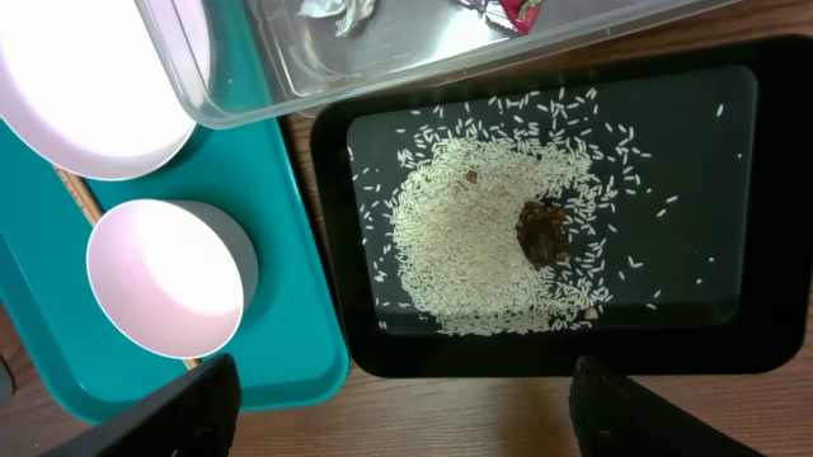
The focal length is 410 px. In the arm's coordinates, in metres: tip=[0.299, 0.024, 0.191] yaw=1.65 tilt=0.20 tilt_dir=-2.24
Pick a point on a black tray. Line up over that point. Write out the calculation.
Black tray: at (741, 335)
Spot straight below the gripper: (447, 196)
Offset right in the picture ~ 0.193 m
Offset up in the picture ~ -0.084 m
Picture right, in the arm's axes = (cos(yaw), sin(yaw)) = (cos(1.65), sin(1.65)) = (-0.079, 0.997)
Picture up, in the arm's axes = (-sin(yaw), cos(yaw)) = (-0.997, -0.079)
Move = offset right * picture right + offset up * picture up = 0.193 * (-0.079, 0.997) + (-0.084) * (-0.997, -0.079) = (0.069, 0.199) m
Target = tip + move = (0.299, 0.024) + (0.069, 0.199) = (0.368, 0.223) m
Distance to move = sqrt(0.069**2 + 0.199**2) = 0.211 m
Lined up before the move (within 0.02 m)? 0.211 >= 0.02, so no
